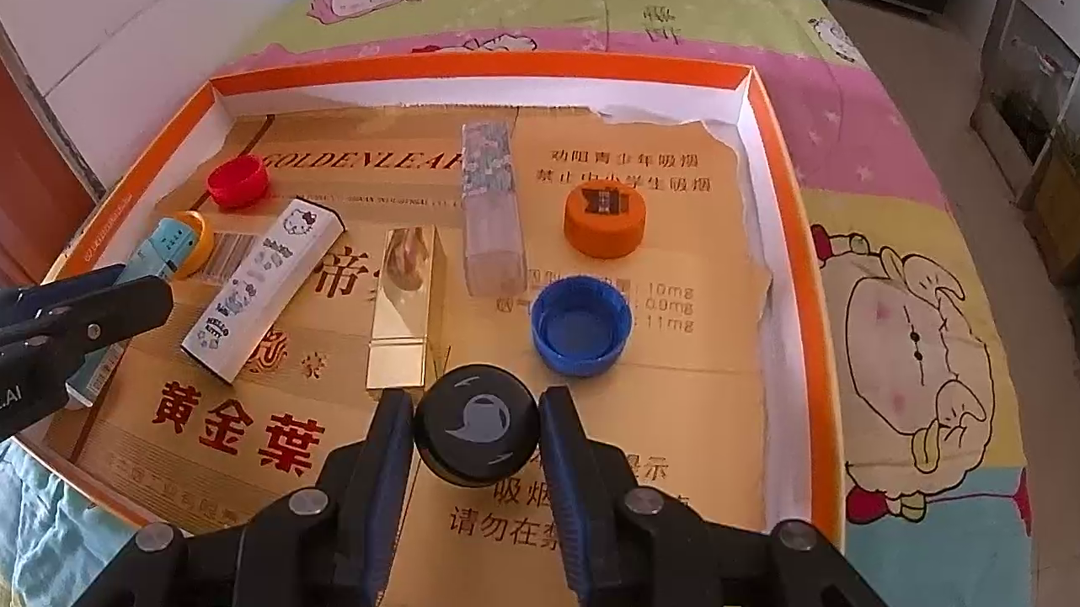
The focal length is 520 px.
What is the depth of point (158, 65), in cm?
32.9
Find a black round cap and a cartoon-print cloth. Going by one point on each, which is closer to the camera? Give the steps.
Black round cap: at (476, 423), depth ≈ 11.1 cm
Cartoon-print cloth: at (738, 2), depth ≈ 31.6 cm
Depths: 11.1 < 31.6
Answer: black round cap
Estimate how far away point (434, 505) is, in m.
0.138
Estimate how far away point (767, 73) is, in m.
0.251
